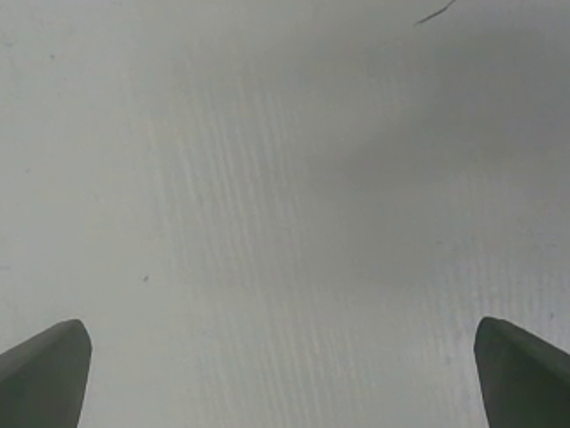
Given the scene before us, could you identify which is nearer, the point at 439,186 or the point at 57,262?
the point at 439,186

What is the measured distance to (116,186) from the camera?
289 mm

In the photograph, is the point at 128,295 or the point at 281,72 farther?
the point at 128,295

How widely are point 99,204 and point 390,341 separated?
0.138 m

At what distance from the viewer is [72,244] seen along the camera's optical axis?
12.06 inches

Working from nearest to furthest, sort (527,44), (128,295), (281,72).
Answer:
1. (527,44)
2. (281,72)
3. (128,295)

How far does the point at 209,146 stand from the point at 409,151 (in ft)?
0.259

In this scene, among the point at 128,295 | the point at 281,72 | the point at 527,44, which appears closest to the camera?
the point at 527,44

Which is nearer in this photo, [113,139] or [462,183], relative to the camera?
[462,183]

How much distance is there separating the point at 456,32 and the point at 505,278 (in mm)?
84

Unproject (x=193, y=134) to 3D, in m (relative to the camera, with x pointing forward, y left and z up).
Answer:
(0.268, 0.035, 0.032)

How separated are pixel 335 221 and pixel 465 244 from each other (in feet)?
0.158

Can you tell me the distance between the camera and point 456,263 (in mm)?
238

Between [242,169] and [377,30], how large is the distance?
0.237ft

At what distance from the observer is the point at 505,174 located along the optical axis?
225 millimetres

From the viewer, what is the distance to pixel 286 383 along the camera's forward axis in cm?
27.9

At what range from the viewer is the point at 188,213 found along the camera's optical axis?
0.910ft

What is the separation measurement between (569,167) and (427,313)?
0.071 m

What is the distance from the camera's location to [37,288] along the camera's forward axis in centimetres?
32.2

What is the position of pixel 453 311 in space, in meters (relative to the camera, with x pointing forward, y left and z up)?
(0.243, -0.062, -0.035)

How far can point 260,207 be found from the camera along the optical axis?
26.4cm

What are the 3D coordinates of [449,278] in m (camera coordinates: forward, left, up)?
(0.241, -0.060, -0.022)

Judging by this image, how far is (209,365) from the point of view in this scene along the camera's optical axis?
29.3 centimetres
